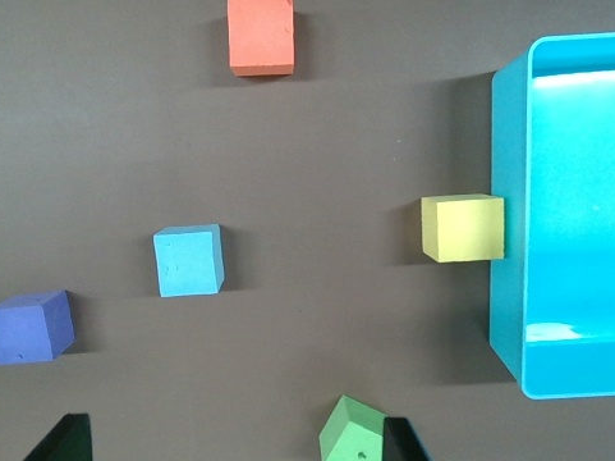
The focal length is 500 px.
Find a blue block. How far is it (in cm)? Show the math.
Position in the image: (187, 251)
Edges: (187, 227), (191, 295)
Apparent span = sqrt((191 - 187)^2 + (295 - 227)^2) = 68 px
Real span: about 6.7 cm
Depth = focal length * real span / apparent span = 500 * 6.7 / 68 = 49.3 cm
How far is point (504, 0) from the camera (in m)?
0.494
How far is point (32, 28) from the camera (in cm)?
50.8
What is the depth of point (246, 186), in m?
0.533
